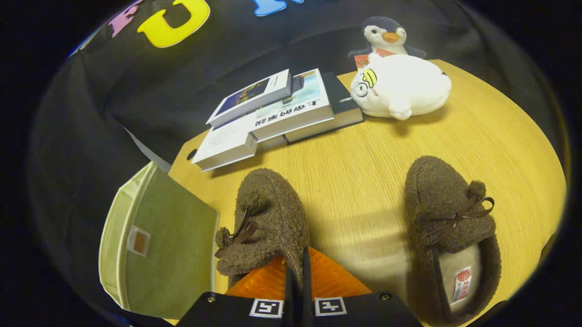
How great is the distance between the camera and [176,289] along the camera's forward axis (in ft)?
0.519

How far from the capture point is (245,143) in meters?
0.340

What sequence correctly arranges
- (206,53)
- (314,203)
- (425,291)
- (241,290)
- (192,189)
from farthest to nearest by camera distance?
(206,53)
(192,189)
(314,203)
(425,291)
(241,290)

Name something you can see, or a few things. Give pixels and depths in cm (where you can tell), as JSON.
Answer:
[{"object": "white plush toy", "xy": [400, 86], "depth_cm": 24.1}, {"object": "wooden table", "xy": [361, 193], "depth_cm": 24.1}, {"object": "penguin plush", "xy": [386, 35]}, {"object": "green fabric storage box", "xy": [163, 244], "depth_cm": 18.6}]

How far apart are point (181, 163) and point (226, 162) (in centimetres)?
34.6

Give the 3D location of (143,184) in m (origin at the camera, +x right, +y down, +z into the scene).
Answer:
(-0.207, 0.027, 0.197)

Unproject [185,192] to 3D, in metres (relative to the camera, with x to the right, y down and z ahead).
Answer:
(-0.177, 0.051, 0.272)

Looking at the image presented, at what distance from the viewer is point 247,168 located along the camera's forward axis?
39.1 cm

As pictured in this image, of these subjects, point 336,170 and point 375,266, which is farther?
point 336,170

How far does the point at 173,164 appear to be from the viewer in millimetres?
640

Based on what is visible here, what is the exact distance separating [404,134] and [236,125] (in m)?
0.339

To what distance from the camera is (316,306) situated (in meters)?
0.056

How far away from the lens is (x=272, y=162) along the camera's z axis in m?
0.368

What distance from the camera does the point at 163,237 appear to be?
191mm

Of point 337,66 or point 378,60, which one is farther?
point 337,66

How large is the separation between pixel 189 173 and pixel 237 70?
0.443 metres

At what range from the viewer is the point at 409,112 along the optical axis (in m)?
0.248

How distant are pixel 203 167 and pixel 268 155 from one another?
15.6cm
